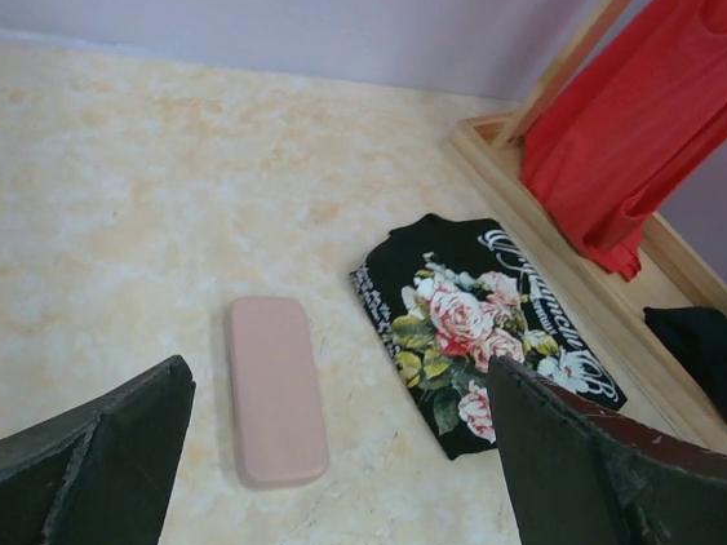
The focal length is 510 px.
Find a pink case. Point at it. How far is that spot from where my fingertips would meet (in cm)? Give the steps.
Where the fingertips would meet: pixel (340, 369), depth ~ 14.9 cm
Pink case: pixel (276, 403), depth ~ 40.5 cm
Ahead = object depth - fingertip depth = 40.5 - 14.9 = 25.6 cm
Right of the fingertips ~ -4.9 cm
Down from the fingertips ~ 6.0 cm
Distance = sqrt(ahead**2 + right**2 + down**2) = sqrt(25.6**2 + (-4.9)**2 + 6.0**2) = 26.7 cm
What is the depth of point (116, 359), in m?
0.409
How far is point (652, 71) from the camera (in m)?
0.522
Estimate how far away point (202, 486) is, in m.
0.380
